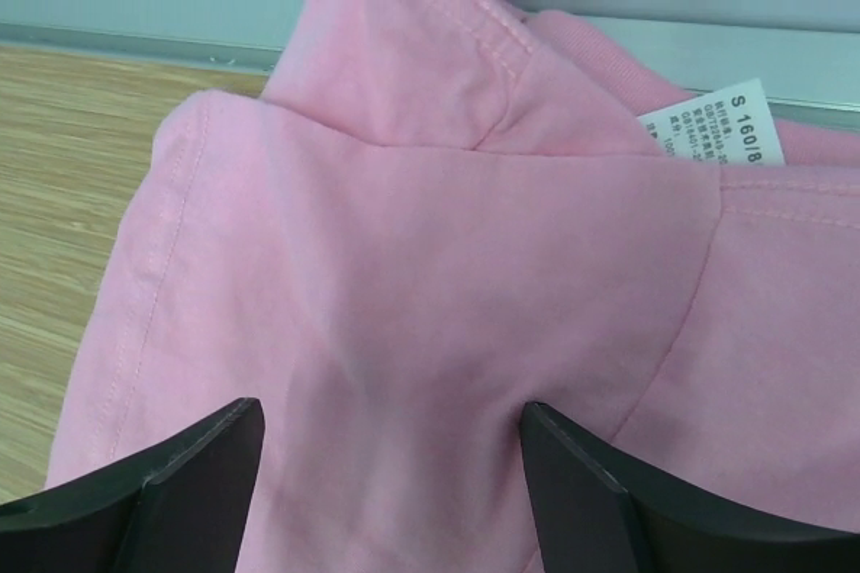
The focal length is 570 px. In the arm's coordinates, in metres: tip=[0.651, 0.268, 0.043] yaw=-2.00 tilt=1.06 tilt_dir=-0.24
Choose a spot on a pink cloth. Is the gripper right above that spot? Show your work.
Pink cloth: pixel (443, 232)
Going straight down, the gripper lands at: (398, 417)
Gap right in the image ~ 0.014 m
Gap up in the image ~ 0.051 m
Image right, in the arm's axes = (cos(yaw), sin(yaw)) = (cos(-2.00), sin(-2.00)) = (-0.416, -0.909)
Image up, in the arm's axes = (-sin(yaw), cos(yaw)) = (0.909, -0.416)
Move = gap right * image right + gap up * image up = 0.014 * (-0.416, -0.909) + 0.051 * (0.909, -0.416) = (0.041, -0.034) m
Goal = tip + move = (0.651, 0.268) + (0.041, -0.034) = (0.692, 0.234) m
Length of the move = sqrt(0.041**2 + (-0.034)**2) = 0.053 m
Lined up (within 0.02 m)? 0.053 >= 0.02, so no
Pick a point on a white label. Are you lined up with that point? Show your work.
White label: pixel (725, 126)
Going straight down, the gripper lands at: (398, 417)
Gap right in the image ~ 0.087 m
Gap up in the image ~ 0.073 m
Image right, in the arm's axes = (cos(yaw), sin(yaw)) = (cos(-2.00), sin(-2.00)) = (-0.416, -0.909)
Image up, in the arm's axes = (-sin(yaw), cos(yaw)) = (0.909, -0.416)
Move = gap right * image right + gap up * image up = 0.087 * (-0.416, -0.909) + 0.073 * (0.909, -0.416) = (0.030, -0.109) m
Goal = tip + move = (0.651, 0.268) + (0.030, -0.109) = (0.681, 0.159) m
Length of the move = sqrt(0.030**2 + (-0.109)**2) = 0.113 m
Lined up (within 0.02 m)? 0.113 >= 0.02, so no
